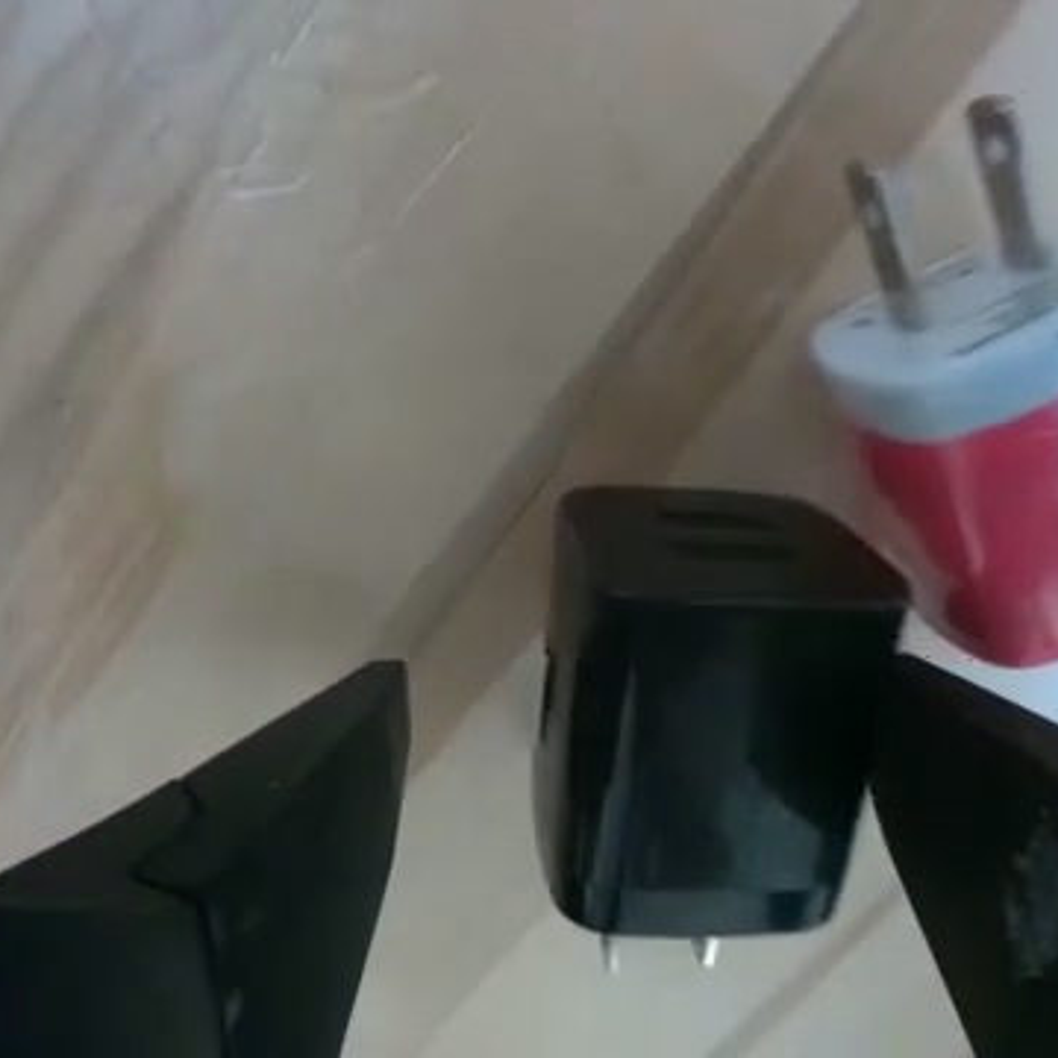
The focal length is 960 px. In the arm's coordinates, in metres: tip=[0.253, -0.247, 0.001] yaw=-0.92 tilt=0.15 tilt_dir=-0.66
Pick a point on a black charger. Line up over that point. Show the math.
Black charger: at (718, 706)
Spot straight below the gripper: (644, 705)
Offset right in the image ~ 0.003 m
Offset up in the image ~ 0.008 m
Image right, in the arm's axes = (cos(yaw), sin(yaw)) = (cos(-0.92), sin(-0.92)) = (0.606, -0.796)
Image up, in the arm's axes = (-sin(yaw), cos(yaw)) = (0.796, 0.606)
Move = offset right * image right + offset up * image up = 0.003 * (0.606, -0.796) + 0.008 * (0.796, 0.606) = (0.008, 0.002) m
Goal = tip + move = (0.253, -0.247) + (0.008, 0.002) = (0.261, -0.245) m
Length of the move = sqrt(0.008**2 + 0.002**2) = 0.008 m
Lined up before moving (within 0.02 m)? 0.008 < 0.02, so yes
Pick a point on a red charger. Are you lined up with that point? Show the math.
Red charger: at (1044, 468)
Spot straight below the gripper: (644, 705)
Offset right in the image ~ 0.033 m
Offset up in the image ~ 0.030 m
Image right, in the arm's axes = (cos(yaw), sin(yaw)) = (cos(-0.92), sin(-0.92)) = (0.606, -0.796)
Image up, in the arm's axes = (-sin(yaw), cos(yaw)) = (0.796, 0.606)
Move = offset right * image right + offset up * image up = 0.033 * (0.606, -0.796) + 0.030 * (0.796, 0.606) = (0.044, -0.008) m
Goal = tip + move = (0.253, -0.247) + (0.044, -0.008) = (0.297, -0.255) m
Length of the move = sqrt(0.044**2 + (-0.008)**2) = 0.045 m
Lined up (within 0.02 m)? 0.045 >= 0.02, so no
